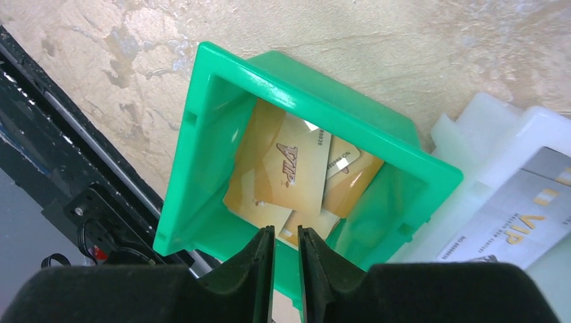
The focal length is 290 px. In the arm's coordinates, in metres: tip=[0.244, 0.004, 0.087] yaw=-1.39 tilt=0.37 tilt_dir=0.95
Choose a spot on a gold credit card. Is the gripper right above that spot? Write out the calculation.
Gold credit card: at (290, 141)
Spot straight below the gripper: (312, 170)
Offset right in the picture ≈ -0.017 m
Offset up in the picture ≈ 0.020 m
Picture right, in the arm's axes = (cos(yaw), sin(yaw)) = (cos(-1.39), sin(-1.39)) = (0.180, -0.984)
Picture up, in the arm's axes = (-sin(yaw), cos(yaw)) = (0.984, 0.180)
Move = offset right * picture right + offset up * picture up = -0.017 * (0.180, -0.984) + 0.020 * (0.984, 0.180) = (0.017, 0.020) m
Target = tip + move = (0.244, 0.004) + (0.017, 0.020) = (0.261, 0.024) m
Length of the move = sqrt(0.017^2 + 0.020^2) = 0.026 m
Lined up (within 0.02 m)? 0.026 >= 0.02, so no
